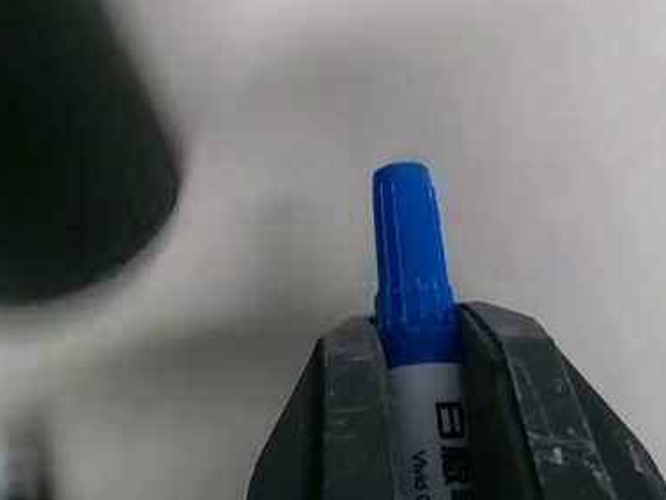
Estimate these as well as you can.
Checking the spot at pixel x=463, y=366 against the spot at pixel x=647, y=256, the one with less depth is the spot at pixel x=463, y=366.
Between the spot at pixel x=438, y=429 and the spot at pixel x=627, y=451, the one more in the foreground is the spot at pixel x=627, y=451.
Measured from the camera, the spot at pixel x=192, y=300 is 5 inches away.
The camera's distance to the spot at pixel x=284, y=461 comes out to 3 inches.
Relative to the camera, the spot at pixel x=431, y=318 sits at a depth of 4 inches.
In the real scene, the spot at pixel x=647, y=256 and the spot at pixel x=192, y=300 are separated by 3 inches, point to point.
